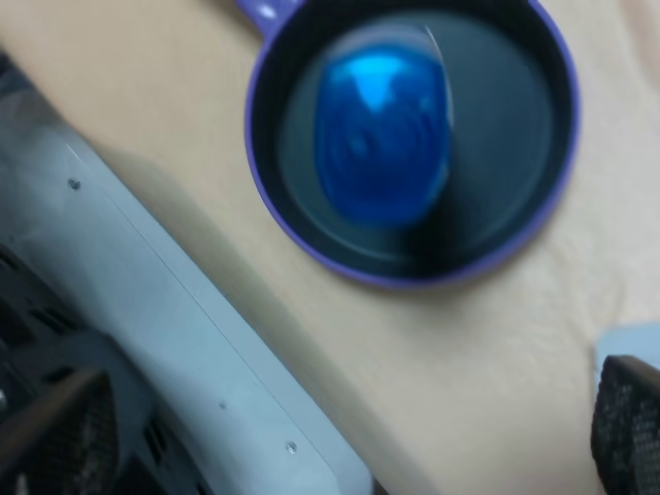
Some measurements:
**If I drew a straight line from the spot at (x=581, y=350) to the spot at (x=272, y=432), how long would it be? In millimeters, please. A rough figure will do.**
302

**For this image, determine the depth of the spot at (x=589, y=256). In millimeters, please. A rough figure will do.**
306

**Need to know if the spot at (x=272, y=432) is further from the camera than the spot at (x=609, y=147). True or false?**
True.

